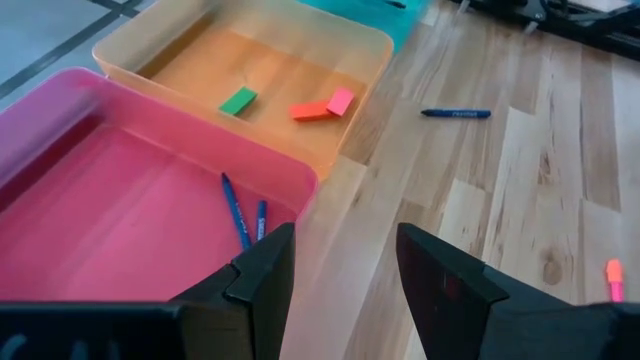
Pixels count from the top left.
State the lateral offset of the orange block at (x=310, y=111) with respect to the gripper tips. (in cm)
2.4 centimetres left
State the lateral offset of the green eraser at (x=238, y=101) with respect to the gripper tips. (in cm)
10.4 centimetres left
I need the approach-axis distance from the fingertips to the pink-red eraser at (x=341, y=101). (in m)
Roughly 0.281 metres
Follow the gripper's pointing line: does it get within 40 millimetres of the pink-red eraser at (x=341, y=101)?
Yes
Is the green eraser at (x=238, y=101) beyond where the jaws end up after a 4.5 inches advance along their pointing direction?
Yes
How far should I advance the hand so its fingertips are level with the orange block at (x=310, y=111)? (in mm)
Roughly 269 millimetres
